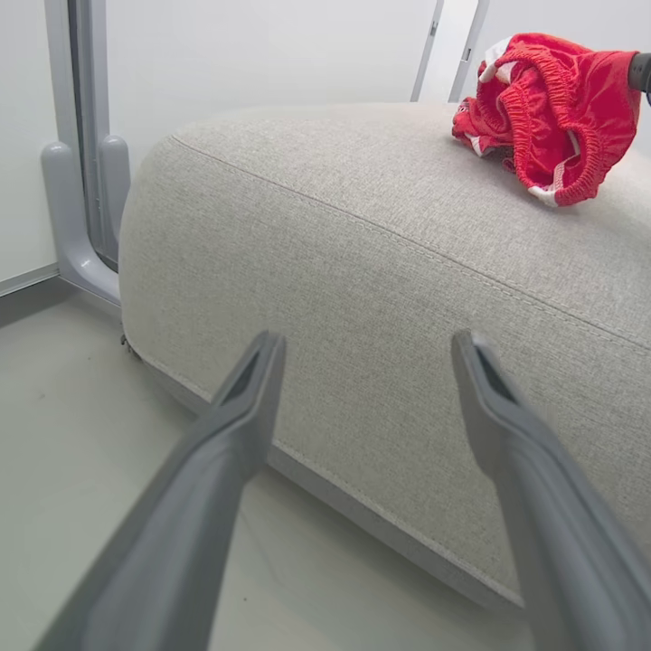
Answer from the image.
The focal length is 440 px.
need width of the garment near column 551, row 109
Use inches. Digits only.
5.2
